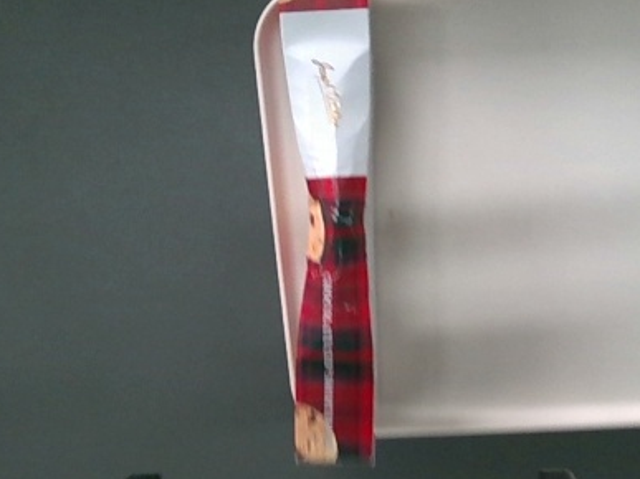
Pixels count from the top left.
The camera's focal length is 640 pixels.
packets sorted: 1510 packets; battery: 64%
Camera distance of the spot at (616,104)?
33.2cm
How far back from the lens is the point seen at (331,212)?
28.0cm
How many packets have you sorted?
1510 packets.
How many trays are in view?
There is one tray.
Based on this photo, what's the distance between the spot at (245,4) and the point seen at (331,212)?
14.7cm
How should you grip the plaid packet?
Gently, so it isn't crushed.
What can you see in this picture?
A long, narrow wrapper with a red and black plaid pattern and a white section lies over the edge of a pale tray on a dark grey surface.
